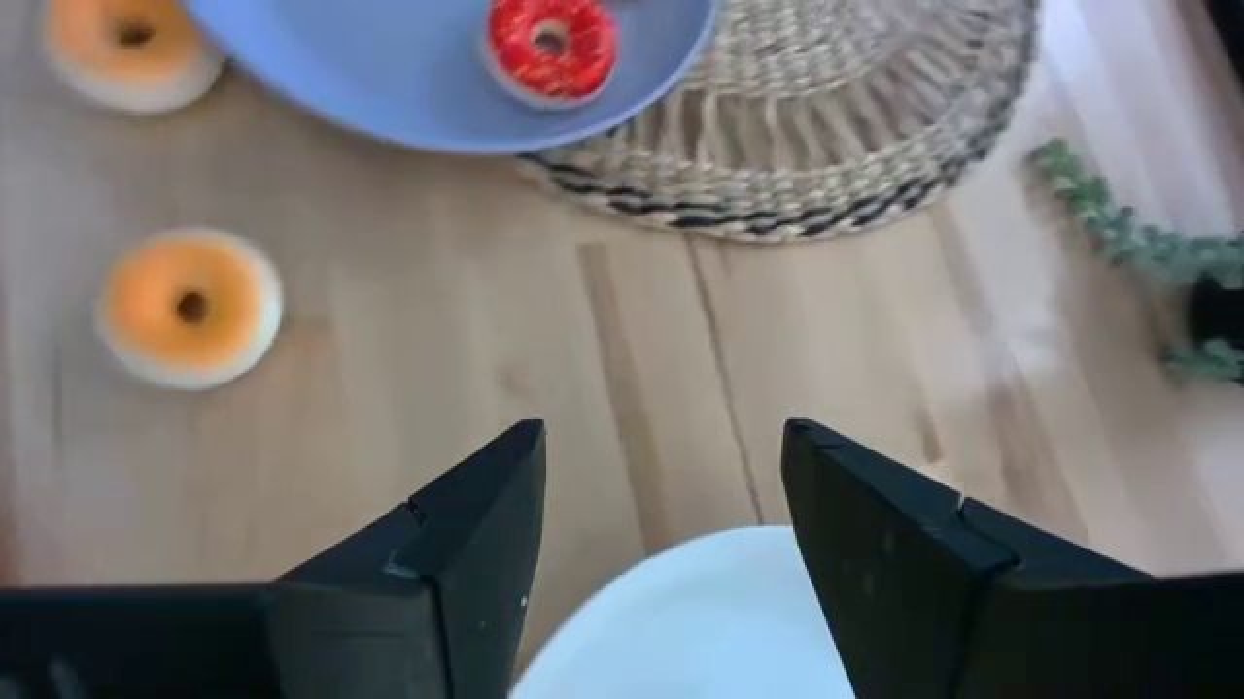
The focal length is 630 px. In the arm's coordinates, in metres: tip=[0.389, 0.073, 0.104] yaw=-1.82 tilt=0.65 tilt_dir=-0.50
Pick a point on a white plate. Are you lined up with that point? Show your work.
White plate: at (681, 624)
Going straight down, the gripper lands at: (587, 484)
Gap right in the image ≈ 0.032 m
Gap up in the image ≈ -0.045 m
Image right, in the arm's axes = (cos(yaw), sin(yaw)) = (cos(-1.82), sin(-1.82)) = (-0.247, -0.969)
Image up, in the arm's axes = (-sin(yaw), cos(yaw)) = (0.969, -0.247)
Move = gap right × image right + gap up × image up = 0.032 × (-0.247, -0.969) + (-0.045) × (0.969, -0.247) = (-0.052, -0.020) m
New position = tip + move = (0.389, 0.073) + (-0.052, -0.020) = (0.337, 0.053) m
Distance to move = √((-0.052)² + (-0.020)²) = 0.056 m
Lined up (within 0.02 m)? 0.056 ≥ 0.02, so no
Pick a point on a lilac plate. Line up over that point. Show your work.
Lilac plate: at (389, 59)
Going straight down, the gripper lands at: (587, 484)
Gap right in the image ≈ -0.078 m
Gap up in the image ≈ 0.148 m
Image right, in the arm's axes = (cos(yaw), sin(yaw)) = (cos(-1.82), sin(-1.82)) = (-0.247, -0.969)
Image up, in the arm's axes = (-sin(yaw), cos(yaw)) = (0.969, -0.247)
Move = gap right × image right + gap up × image up = -0.078 × (-0.247, -0.969) + 0.148 × (0.969, -0.247) = (0.163, 0.039) m
New position = tip + move = (0.389, 0.073) + (0.163, 0.039) = (0.552, 0.112) m
Distance to move = √(0.163² + 0.039²) = 0.168 m
Lined up to begin with (within 0.02 m)? 0.168 ≥ 0.02, so no
